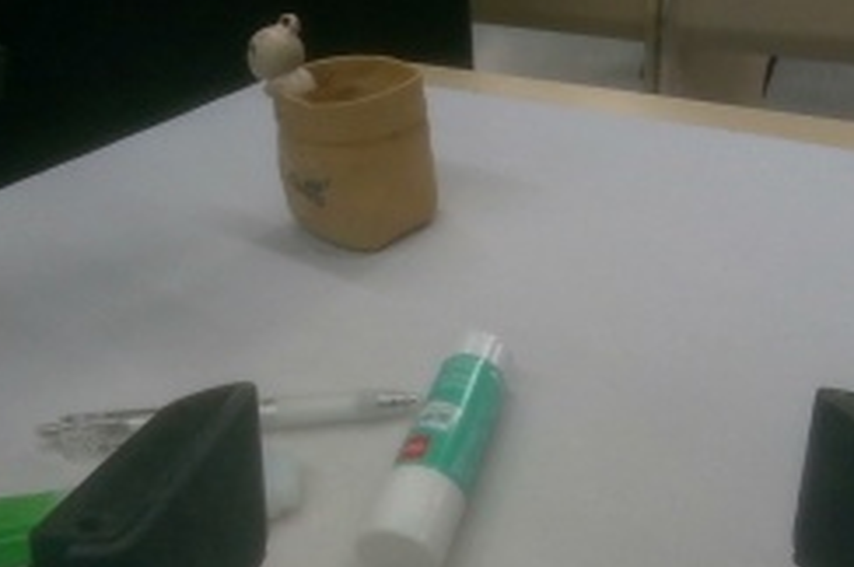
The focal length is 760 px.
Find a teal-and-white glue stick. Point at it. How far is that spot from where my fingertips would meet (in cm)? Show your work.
Where the fingertips would meet: at (520, 422), depth: about 11.2 cm
Teal-and-white glue stick: at (428, 488), depth: about 21.9 cm
Ahead = object depth - fingertip depth = 21.9 - 11.2 = 10.7 cm
Right of the fingertips: about -1.8 cm
Down from the fingertips: about 2.5 cm
Straight-line distance = sqrt(ahead^2 + right^2 + down^2) = sqrt(10.7^2 + (-1.8)^2 + 2.5^2) = 11.1 cm
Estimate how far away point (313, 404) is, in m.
0.281
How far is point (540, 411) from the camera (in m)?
0.276
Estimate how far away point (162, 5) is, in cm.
93.6
